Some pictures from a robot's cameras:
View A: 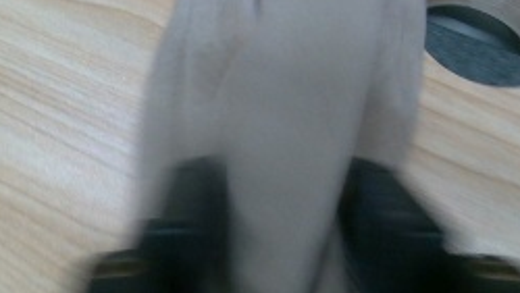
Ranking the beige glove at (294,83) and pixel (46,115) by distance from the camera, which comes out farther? pixel (46,115)
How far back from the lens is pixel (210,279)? 3.2 in
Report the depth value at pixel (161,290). 2.7 in
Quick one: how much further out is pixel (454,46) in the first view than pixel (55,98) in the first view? 0.9 in
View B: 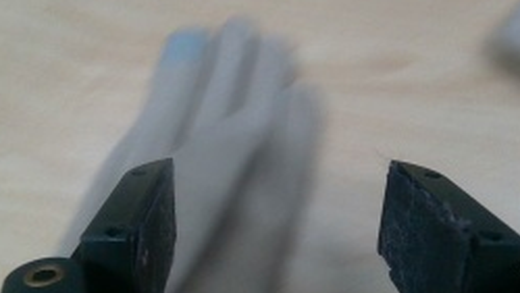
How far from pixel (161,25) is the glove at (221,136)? 3.3 in
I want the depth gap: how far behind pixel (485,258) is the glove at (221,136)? 4.3 in
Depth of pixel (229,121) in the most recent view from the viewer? 7.2 in
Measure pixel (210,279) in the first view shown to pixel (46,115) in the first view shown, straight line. 3.0 in
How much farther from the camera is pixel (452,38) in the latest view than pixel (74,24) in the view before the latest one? 2.6 in
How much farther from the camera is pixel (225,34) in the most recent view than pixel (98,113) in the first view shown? 3.3 in
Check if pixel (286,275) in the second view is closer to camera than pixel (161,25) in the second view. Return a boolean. true
